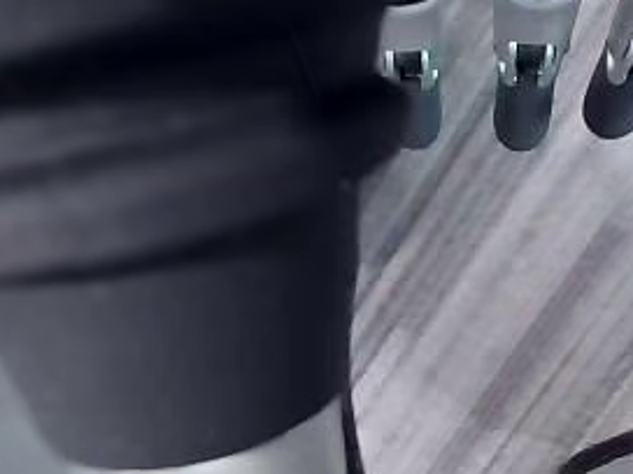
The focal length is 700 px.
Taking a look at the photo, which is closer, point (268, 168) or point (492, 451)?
point (268, 168)

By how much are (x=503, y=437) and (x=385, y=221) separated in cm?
21.4

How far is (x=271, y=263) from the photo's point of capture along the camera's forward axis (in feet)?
0.211

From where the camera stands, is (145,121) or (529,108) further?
(529,108)

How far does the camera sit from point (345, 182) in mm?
66

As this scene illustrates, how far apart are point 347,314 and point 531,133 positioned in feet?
0.490

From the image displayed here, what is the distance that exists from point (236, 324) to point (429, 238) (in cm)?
54.7

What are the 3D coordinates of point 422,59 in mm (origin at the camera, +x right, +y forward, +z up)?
(26, 172, 43)

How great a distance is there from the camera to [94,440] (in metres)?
0.072

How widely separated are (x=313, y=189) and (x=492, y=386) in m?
0.534

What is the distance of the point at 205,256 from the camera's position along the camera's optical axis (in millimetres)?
62

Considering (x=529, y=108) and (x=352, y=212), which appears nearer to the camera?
(x=352, y=212)

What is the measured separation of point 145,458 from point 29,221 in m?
0.026

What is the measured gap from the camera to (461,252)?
23.14 inches

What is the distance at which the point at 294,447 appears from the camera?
2.95 inches

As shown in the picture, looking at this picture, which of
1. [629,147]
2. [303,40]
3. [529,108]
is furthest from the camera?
[629,147]

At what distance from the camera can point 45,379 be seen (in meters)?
0.070

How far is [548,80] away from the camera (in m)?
0.181

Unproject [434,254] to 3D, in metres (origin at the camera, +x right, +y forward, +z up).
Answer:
(0.102, 0.599, -0.015)

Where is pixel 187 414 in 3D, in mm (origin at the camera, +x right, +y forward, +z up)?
(-12, 68, -17)

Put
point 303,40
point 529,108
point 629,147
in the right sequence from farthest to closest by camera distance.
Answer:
point 629,147, point 529,108, point 303,40

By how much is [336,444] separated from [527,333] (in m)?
0.506

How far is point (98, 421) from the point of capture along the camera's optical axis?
2.76 inches
